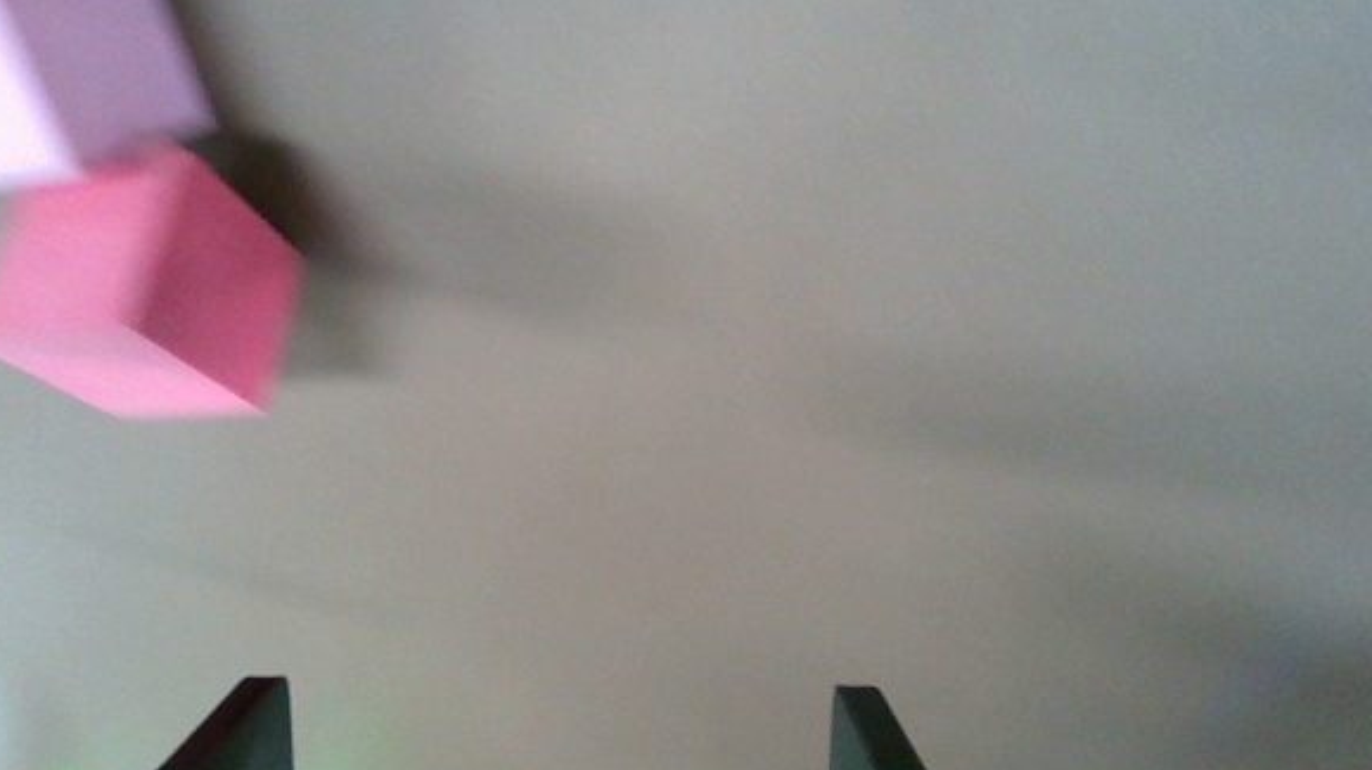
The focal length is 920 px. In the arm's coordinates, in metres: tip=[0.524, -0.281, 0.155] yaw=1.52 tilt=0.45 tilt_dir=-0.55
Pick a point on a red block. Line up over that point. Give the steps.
Red block: at (138, 280)
Going straight down, the gripper lands at: (696, 350)
Gap right in the image ≈ -0.147 m
Gap up in the image ≈ 0.042 m
Image right, in the arm's axes = (cos(yaw), sin(yaw)) = (cos(1.52), sin(1.52)) = (0.051, 0.999)
Image up, in the arm's axes = (-sin(yaw), cos(yaw)) = (-0.999, 0.051)
Move = gap right × image right + gap up × image up = -0.147 × (0.051, 0.999) + 0.042 × (-0.999, 0.051) = (-0.049, -0.145) m
Target = tip + move = (0.524, -0.281) + (-0.049, -0.145) = (0.475, -0.426) m
Distance to move = √((-0.049)² + (-0.145)²) = 0.153 m
Lined up already (within 0.02 m)? 0.153 ≥ 0.02, so no
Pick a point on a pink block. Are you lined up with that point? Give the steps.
Pink block: at (24, 55)
Going straight down, the gripper lands at: (696, 350)
Gap right in the image ≈ -0.169 m
Gap up in the image ≈ 0.101 m
Image right, in the arm's axes = (cos(yaw), sin(yaw)) = (cos(1.52), sin(1.52)) = (0.051, 0.999)
Image up, in the arm's axes = (-sin(yaw), cos(yaw)) = (-0.999, 0.051)
Move = gap right × image right + gap up × image up = -0.169 × (0.051, 0.999) + 0.101 × (-0.999, 0.051) = (-0.110, -0.164) m
Target = tip + move = (0.524, -0.281) + (-0.110, -0.164) = (0.414, -0.445) m
Distance to move = √((-0.110)² + (-0.164)²) = 0.197 m
Lined up (within 0.02 m)? 0.197 ≥ 0.02, so no
